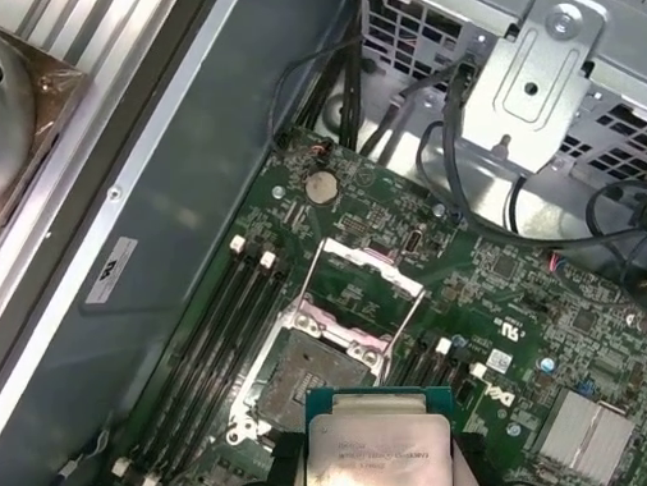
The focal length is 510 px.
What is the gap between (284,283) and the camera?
0.315 m

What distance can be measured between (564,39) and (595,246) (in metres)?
0.140

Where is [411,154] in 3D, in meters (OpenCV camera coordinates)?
(0.058, -0.058, 0.331)

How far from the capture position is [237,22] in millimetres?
192

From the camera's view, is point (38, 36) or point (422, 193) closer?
point (422, 193)

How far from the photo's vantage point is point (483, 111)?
23.5 cm

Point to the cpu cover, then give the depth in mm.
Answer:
(357, 278), 313 mm

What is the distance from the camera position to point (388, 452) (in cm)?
14.8

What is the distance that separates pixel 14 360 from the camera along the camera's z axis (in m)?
0.170

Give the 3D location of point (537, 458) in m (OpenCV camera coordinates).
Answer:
(0.129, 0.129, 0.293)

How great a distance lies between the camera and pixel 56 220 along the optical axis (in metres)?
0.173

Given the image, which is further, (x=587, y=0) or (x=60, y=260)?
(x=587, y=0)

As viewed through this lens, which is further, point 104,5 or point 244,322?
point 104,5

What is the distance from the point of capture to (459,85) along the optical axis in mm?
254

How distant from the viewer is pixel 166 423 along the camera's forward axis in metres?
0.310

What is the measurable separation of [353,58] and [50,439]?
0.891ft

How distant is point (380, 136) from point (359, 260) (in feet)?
0.278

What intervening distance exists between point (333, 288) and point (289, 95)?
121 mm
